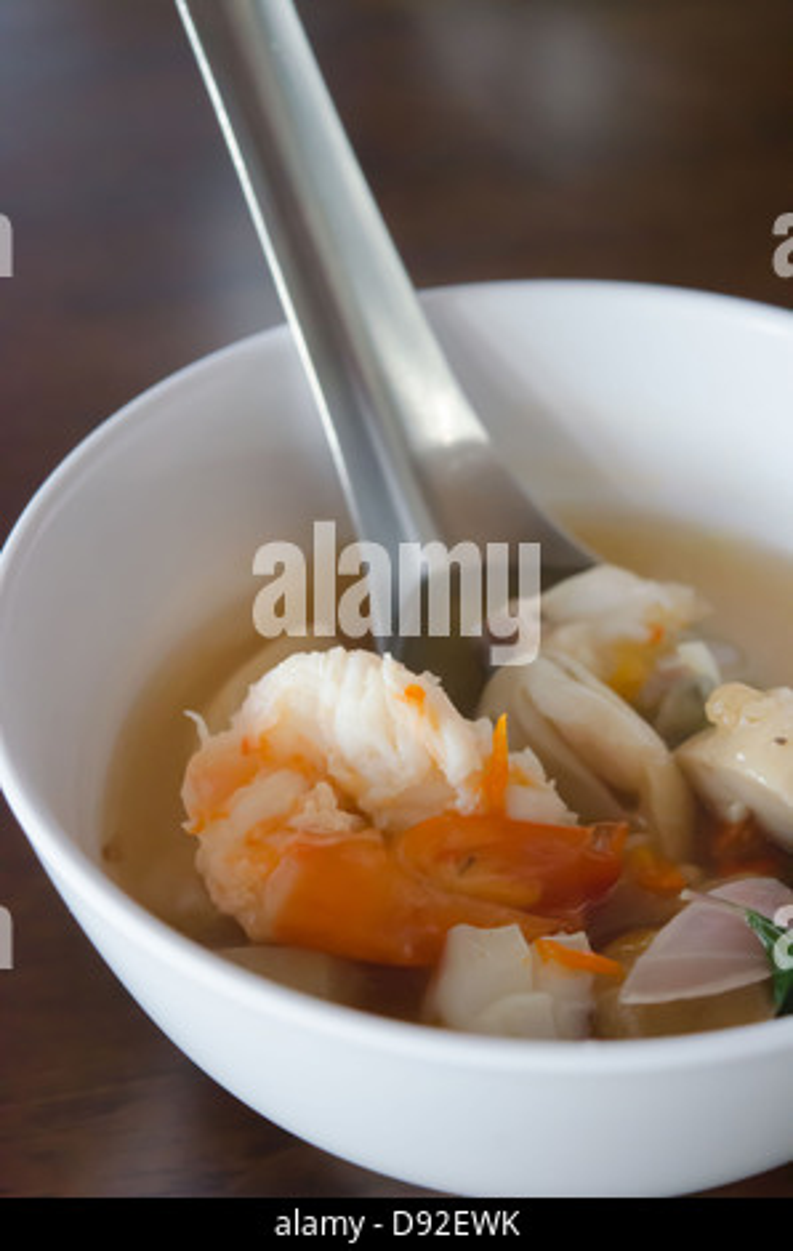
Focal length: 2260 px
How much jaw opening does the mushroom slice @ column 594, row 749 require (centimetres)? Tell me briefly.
1.4 cm wide.
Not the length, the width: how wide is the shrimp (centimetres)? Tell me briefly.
The shrimp: about 3.4 cm.
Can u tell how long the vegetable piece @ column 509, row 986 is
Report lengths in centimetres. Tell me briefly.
1.7 cm.
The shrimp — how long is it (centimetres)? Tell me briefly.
Probably 5.2 cm.
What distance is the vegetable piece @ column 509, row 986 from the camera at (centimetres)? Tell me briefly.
Approximately 24.9 cm.
